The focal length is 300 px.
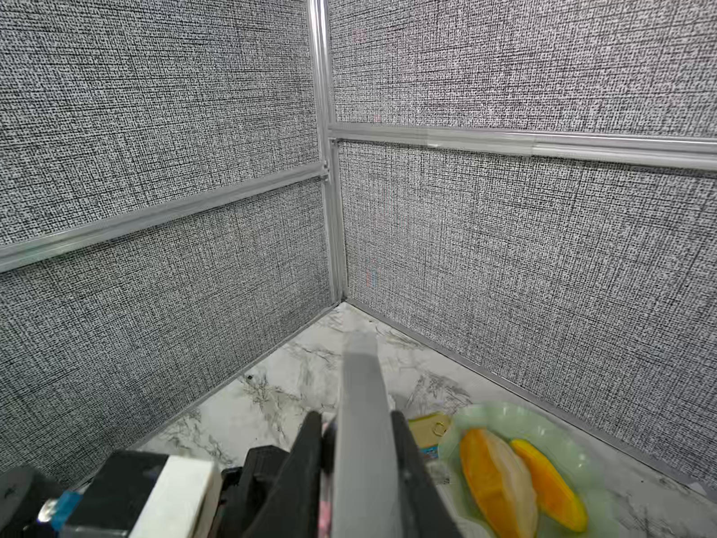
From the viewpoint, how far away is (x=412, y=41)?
0.558 meters

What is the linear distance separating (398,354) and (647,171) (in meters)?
0.556

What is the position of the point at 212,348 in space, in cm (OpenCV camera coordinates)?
(-35.1, 17.7, 72.1)

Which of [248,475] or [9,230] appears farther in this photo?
[9,230]

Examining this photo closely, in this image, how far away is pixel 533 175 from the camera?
20.10 inches

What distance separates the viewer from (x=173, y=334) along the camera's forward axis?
0.644m

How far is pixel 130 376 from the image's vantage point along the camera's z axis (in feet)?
1.983

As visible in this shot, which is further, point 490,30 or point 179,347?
point 179,347

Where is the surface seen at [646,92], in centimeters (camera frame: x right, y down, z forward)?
(35.3, -20.1, 36.6)

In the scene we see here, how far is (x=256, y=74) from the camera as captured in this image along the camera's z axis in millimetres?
621

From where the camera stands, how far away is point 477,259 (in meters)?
0.636

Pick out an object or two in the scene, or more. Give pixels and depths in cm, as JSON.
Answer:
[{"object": "pale green plate", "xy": [589, 466], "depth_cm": 46.6}, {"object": "yellow packet", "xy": [425, 428], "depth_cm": 53.8}]

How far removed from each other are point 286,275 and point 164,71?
18.92 inches

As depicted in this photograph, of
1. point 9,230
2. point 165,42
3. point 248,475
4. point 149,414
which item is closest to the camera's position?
point 248,475

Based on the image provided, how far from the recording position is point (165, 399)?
2.203 feet

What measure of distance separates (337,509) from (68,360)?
0.690 metres

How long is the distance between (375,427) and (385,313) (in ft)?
2.645

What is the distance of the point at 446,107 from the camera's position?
0.561 metres
